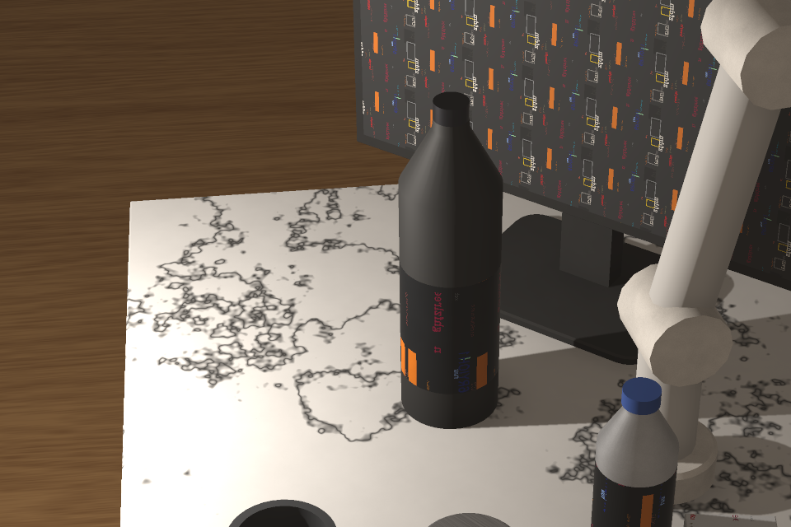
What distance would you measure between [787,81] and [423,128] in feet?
1.780

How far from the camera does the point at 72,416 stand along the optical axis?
2.627 metres

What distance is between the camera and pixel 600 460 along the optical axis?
4.752 feet

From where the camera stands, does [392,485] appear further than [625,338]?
No

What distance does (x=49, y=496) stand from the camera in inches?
98.00

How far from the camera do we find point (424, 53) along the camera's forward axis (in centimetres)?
179.0

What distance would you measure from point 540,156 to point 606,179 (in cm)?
7.1

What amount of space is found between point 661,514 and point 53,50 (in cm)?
229.9

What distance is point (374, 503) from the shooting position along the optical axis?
1581 mm

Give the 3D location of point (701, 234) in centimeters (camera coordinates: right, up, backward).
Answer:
(23.7, 2.3, -144.2)

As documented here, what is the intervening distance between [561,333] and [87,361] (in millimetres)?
1149

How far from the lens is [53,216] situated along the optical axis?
3.047 metres

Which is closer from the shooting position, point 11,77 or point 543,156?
point 543,156

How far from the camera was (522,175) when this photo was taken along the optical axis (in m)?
1.795

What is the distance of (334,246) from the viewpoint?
1897mm

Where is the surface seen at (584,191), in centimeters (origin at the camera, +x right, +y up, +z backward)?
(17.8, 6.8, -176.0)

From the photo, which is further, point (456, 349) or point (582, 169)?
point (582, 169)
